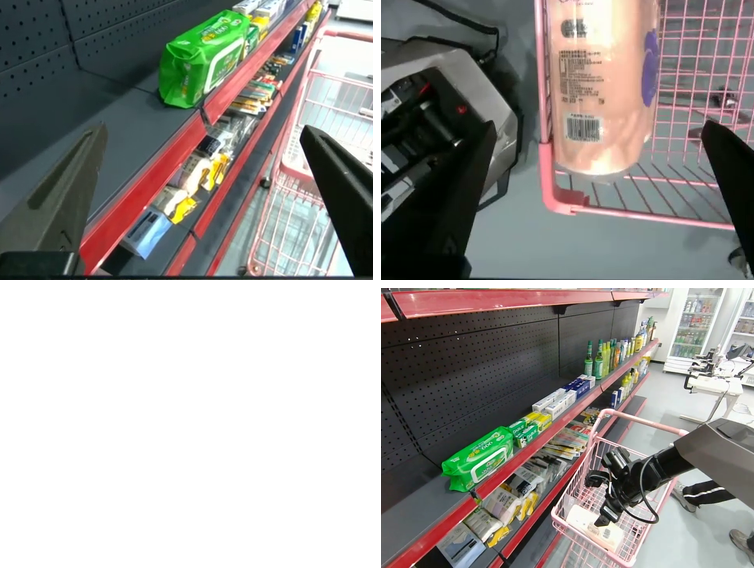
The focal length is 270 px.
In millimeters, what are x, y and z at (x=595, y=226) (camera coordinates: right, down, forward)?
(113, 347, 1069)

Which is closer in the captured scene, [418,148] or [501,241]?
[418,148]

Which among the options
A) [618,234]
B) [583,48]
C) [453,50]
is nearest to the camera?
[583,48]

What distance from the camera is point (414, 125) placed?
2.579 ft

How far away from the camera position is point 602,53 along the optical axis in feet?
0.67

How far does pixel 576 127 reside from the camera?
0.23 metres

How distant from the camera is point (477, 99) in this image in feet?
2.48

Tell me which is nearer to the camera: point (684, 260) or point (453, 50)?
point (453, 50)

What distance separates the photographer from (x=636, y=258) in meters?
1.12

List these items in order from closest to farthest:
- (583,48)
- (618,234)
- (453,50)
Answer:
(583,48), (453,50), (618,234)

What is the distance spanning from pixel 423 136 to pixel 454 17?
37.0 centimetres

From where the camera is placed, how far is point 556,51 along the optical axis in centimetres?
21.8

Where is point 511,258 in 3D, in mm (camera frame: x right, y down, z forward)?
(-251, 531, 1205)

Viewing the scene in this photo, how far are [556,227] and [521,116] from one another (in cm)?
51.4

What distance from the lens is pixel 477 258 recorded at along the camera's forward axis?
1.24 metres

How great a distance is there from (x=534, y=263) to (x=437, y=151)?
27.37 inches

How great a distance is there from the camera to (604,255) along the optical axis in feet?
3.72

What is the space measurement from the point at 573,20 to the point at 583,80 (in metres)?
0.04

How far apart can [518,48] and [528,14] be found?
0.11 m

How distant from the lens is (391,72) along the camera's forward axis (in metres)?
0.74

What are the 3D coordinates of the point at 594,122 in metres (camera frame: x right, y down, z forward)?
(0.022, -0.014, 0.222)

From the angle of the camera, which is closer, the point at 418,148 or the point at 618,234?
the point at 418,148

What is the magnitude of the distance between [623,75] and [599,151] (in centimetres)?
6.7
